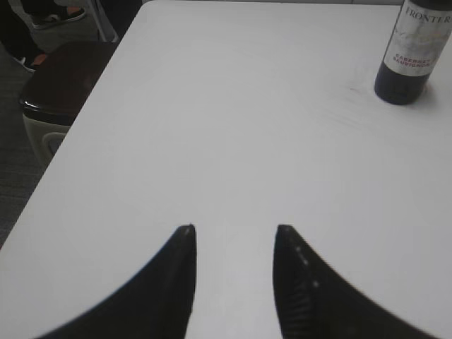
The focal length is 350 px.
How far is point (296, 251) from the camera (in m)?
0.097
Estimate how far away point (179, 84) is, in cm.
49.7
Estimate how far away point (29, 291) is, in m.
0.320
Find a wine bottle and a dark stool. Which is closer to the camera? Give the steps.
Wine bottle: pixel (422, 28), depth ~ 37.0 cm
Dark stool: pixel (52, 99), depth ~ 81.1 cm
Depths: 37.0 < 81.1
Closer to the camera: wine bottle
